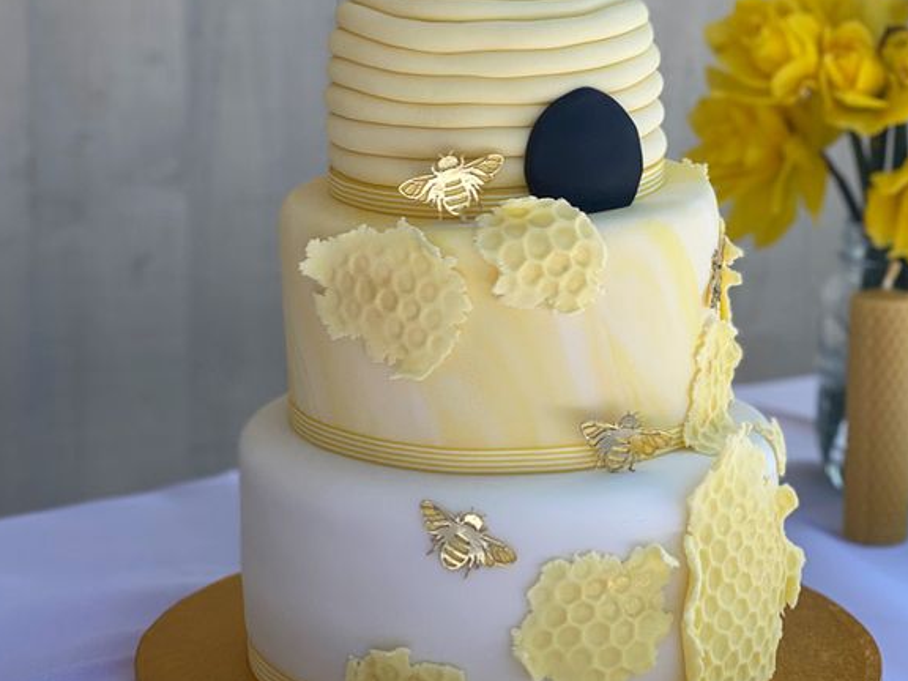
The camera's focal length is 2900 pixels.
- How wide does the black fondant oval measure in m?
- About 0.05 m.
- Any idea how far the three tiered cake at (506, 372) is from the black fondant oval at (585, 152) in m?
- roughly 0.11 m
